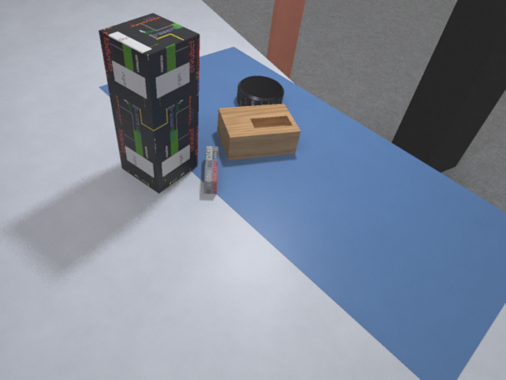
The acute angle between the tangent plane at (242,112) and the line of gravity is 90°.
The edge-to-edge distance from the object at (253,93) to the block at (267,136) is 3.0 centimetres.
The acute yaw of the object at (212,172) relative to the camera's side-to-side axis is 87°.
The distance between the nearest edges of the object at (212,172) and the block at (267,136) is 1.5 centimetres.
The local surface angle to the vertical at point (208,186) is 0°.
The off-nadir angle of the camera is 45°.
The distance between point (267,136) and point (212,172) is 10.7 centimetres.
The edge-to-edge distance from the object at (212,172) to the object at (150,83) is 1.1 centimetres.
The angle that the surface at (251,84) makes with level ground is 0°.
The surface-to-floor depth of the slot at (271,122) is 1.6 centimetres.
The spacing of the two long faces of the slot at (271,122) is 2.7 centimetres.
